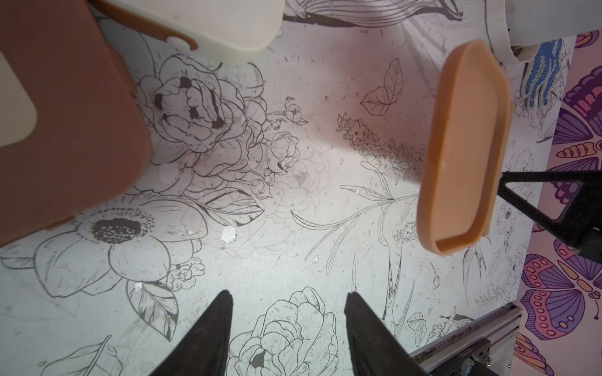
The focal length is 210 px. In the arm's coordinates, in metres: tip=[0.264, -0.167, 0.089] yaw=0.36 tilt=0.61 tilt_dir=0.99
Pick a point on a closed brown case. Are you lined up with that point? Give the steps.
Closed brown case: pixel (65, 130)
Where the gripper would land if lowered vertically: (241, 243)
Gap right in the image ≈ -0.082 m
Gap up in the image ≈ 0.074 m
Image right, in the arm's axes = (cos(yaw), sin(yaw)) = (cos(0.36), sin(0.36)) = (0.936, 0.352)
Image up, in the arm's axes = (-sin(yaw), cos(yaw)) = (-0.352, 0.936)
Move = gap right × image right + gap up × image up = -0.082 × (0.936, 0.352) + 0.074 × (-0.352, 0.936) = (-0.103, 0.040) m
New position = tip + move = (0.264, -0.167) + (-0.103, 0.040) = (0.161, -0.127) m
Distance to move = √((-0.103)² + 0.040²) = 0.110 m
Lined up (within 0.02 m)? 0.110 ≥ 0.02, so no
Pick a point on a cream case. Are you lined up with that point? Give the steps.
Cream case: pixel (211, 28)
Where the gripper would land if lowered vertically: (241, 243)
Gap right in the image ≈ -0.020 m
Gap up in the image ≈ 0.126 m
Image right, in the arm's axes = (cos(yaw), sin(yaw)) = (cos(0.36), sin(0.36)) = (0.936, 0.352)
Image up, in the arm's axes = (-sin(yaw), cos(yaw)) = (-0.352, 0.936)
Move = gap right × image right + gap up × image up = -0.020 × (0.936, 0.352) + 0.126 × (-0.352, 0.936) = (-0.063, 0.111) m
New position = tip + move = (0.264, -0.167) + (-0.063, 0.111) = (0.201, -0.056) m
Distance to move = √((-0.063)² + 0.111²) = 0.128 m
Lined up (within 0.02 m)? 0.128 ≥ 0.02, so no
